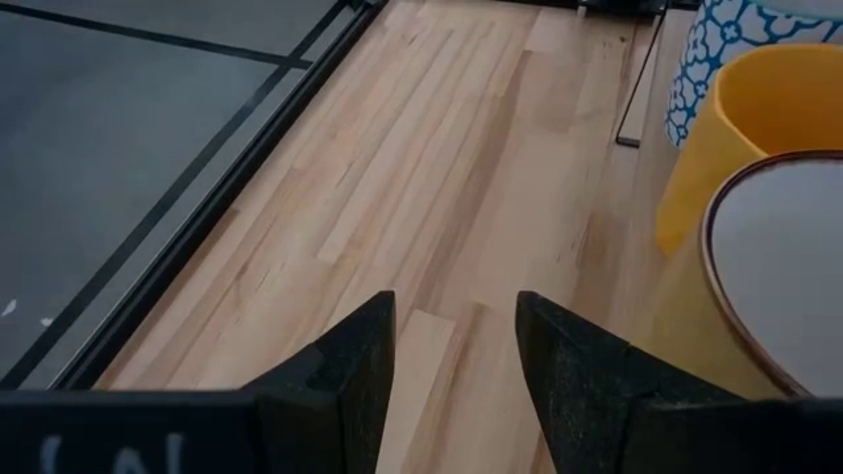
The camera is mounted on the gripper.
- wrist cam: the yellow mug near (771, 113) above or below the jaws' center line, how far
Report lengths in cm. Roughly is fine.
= up by 4
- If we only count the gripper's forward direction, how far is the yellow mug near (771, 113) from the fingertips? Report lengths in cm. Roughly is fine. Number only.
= 12
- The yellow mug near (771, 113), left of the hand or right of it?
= right
